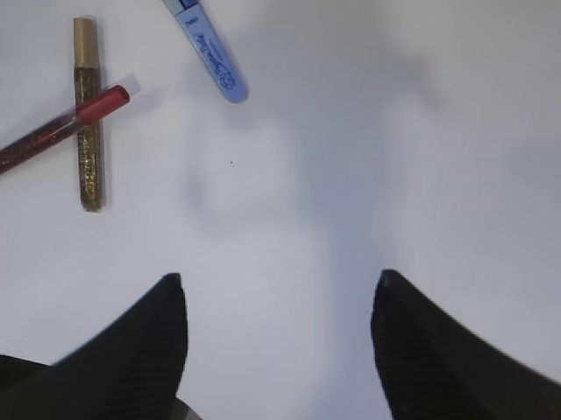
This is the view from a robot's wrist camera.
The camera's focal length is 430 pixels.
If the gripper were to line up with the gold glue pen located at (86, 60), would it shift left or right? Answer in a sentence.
Compared with the jaws, the gold glue pen located at (86, 60) is off to the left.
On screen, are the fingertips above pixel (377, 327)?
Yes.
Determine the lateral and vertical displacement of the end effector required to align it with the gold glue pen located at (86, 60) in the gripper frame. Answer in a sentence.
Aligning the claw with the gold glue pen located at (86, 60) in the gripper's own frame takes 123 millimetres to the left and 34 millimetres up.
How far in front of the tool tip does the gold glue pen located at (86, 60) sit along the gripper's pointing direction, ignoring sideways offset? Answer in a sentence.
Ignoring sideways offset, the gold glue pen located at (86, 60) is ahead of the fingertips along the gripper's pointing direction by 201 millimetres.
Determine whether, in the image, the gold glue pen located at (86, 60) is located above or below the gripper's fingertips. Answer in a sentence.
In the image, the gold glue pen located at (86, 60) is above the gripper's fingertips.
